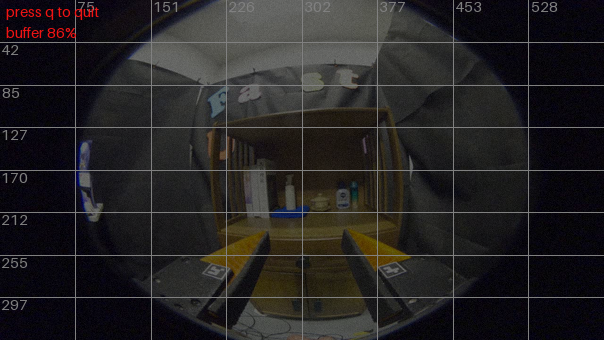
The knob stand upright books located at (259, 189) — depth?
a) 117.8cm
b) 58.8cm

b) 58.8cm

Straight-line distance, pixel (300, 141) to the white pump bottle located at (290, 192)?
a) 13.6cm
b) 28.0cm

b) 28.0cm

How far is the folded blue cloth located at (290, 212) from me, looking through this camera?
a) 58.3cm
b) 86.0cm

a) 58.3cm

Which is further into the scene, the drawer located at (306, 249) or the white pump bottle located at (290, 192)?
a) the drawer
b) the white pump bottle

b) the white pump bottle

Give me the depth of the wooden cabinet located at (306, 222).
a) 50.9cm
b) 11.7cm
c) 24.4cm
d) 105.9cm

a) 50.9cm

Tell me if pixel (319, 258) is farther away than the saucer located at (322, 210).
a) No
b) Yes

a) No

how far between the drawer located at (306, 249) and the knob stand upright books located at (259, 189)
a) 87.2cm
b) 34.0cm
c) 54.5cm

b) 34.0cm

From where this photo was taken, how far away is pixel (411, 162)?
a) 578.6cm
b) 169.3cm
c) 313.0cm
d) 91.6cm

d) 91.6cm

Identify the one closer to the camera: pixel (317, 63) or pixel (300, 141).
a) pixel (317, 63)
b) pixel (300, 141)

b) pixel (300, 141)

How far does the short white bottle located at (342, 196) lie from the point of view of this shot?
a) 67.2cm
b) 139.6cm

a) 67.2cm

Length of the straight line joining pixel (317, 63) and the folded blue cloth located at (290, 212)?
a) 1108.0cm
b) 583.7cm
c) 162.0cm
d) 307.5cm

c) 162.0cm

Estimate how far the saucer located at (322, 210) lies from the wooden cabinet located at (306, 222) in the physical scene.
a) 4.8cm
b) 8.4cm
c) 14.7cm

c) 14.7cm

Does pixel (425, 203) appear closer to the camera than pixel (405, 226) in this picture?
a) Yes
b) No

a) Yes

